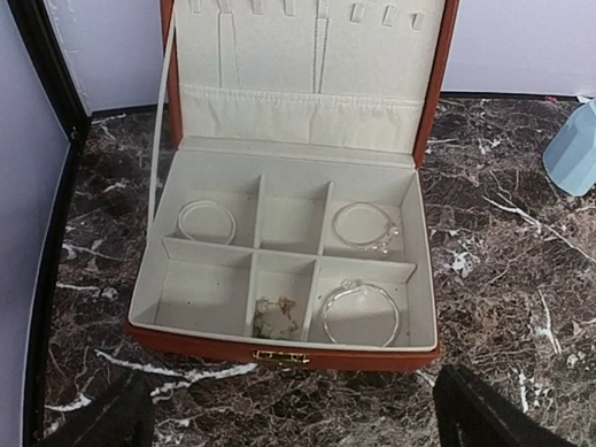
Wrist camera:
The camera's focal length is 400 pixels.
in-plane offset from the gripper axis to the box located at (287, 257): 0.003 m left; 0.099 m down
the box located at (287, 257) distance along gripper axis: 0.207 m
